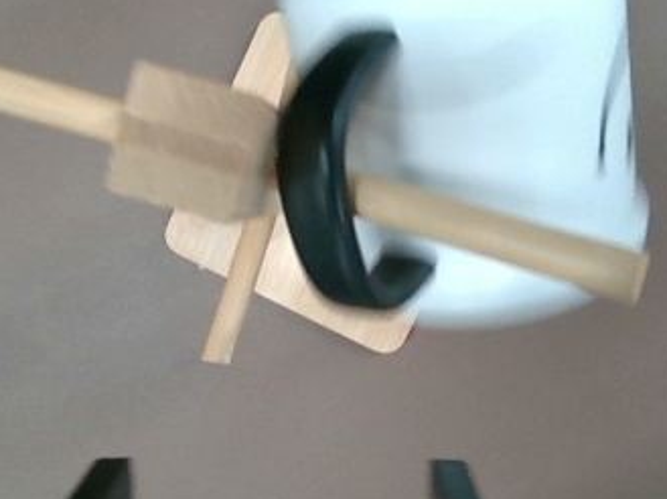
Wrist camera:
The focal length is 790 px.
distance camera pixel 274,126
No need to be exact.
15 cm or so.
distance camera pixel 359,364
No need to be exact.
49 cm or so.
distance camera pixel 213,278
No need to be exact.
49 cm or so.
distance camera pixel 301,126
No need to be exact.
15 cm or so.
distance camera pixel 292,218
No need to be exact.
16 cm or so.
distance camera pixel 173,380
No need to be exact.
50 cm or so.
